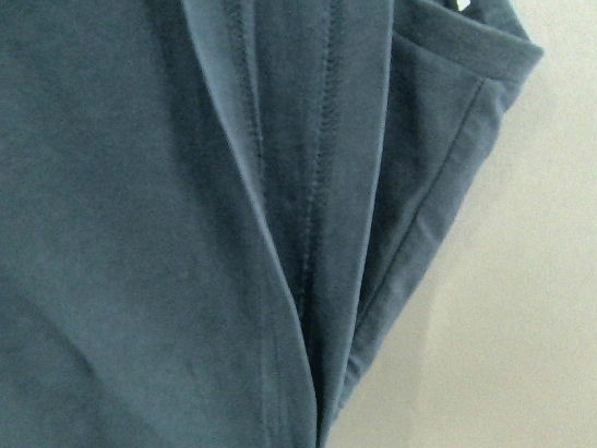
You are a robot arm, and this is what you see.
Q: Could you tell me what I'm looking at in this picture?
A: It's a close-up of folded dark blue-grey fabric with visible stitched seams, lying on a plain pale surface.
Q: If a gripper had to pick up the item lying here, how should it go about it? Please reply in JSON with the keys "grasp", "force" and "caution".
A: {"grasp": "pinch a raised fold of the fabric", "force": "gentle but firm enough that the fabric doesn't slip", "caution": "lift slowly, since it is limp and may unfold or drag"}
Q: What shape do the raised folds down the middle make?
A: Long, narrow ridges that converge downward
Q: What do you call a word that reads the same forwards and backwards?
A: A palindrome
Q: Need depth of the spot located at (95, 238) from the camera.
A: 166 millimeters
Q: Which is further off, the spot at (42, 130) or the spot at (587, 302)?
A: the spot at (587, 302)
